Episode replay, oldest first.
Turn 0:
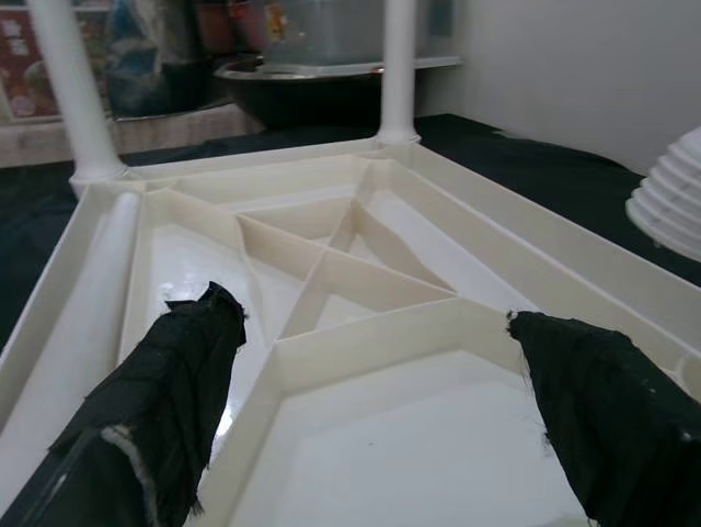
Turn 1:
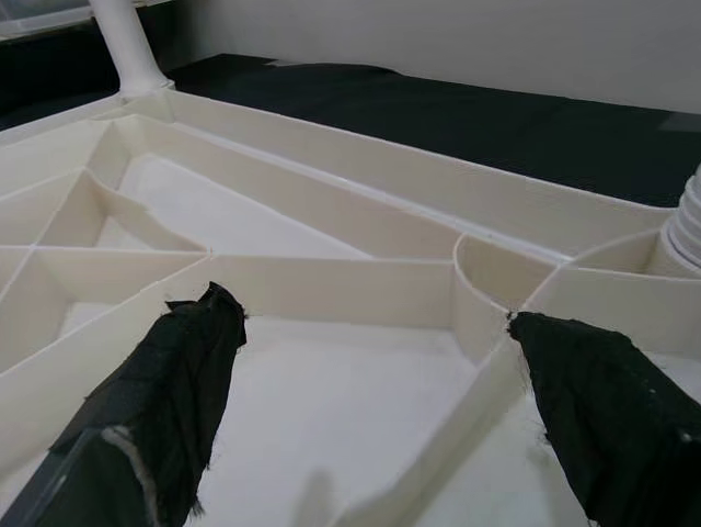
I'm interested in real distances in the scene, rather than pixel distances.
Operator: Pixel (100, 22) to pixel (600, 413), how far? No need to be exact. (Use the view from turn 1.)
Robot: ~488 mm
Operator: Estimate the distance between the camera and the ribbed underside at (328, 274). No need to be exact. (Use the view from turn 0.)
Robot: Maybe 289 mm.
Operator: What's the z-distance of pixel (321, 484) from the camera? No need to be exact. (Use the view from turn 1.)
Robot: Pixel (321, 484) sits about 135 mm away.
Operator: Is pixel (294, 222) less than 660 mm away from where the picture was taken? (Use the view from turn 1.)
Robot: Yes.
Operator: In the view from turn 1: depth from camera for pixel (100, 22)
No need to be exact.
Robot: That's 399 mm.
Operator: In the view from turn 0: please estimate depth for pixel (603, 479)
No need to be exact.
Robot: Roughly 72 mm from the viewpoint.
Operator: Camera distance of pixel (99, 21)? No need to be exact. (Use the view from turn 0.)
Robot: Somewhere near 791 mm.
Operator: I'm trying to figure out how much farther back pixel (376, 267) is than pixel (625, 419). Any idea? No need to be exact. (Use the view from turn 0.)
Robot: 197 mm, approximately.
